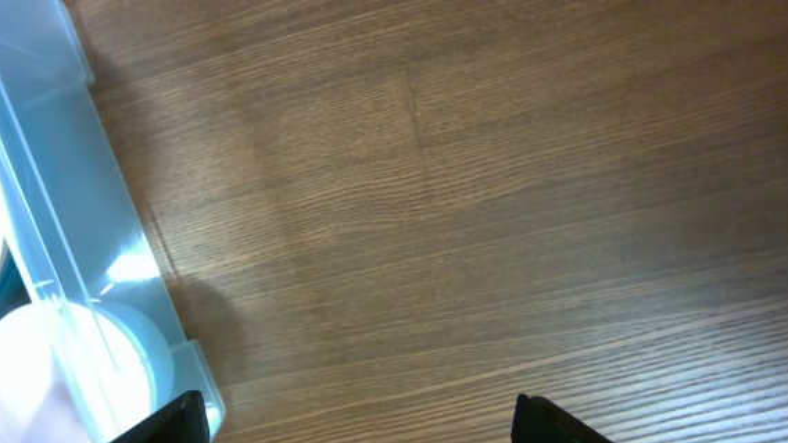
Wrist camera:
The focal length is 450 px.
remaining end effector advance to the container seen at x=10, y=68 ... 0.18 m
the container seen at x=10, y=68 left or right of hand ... left
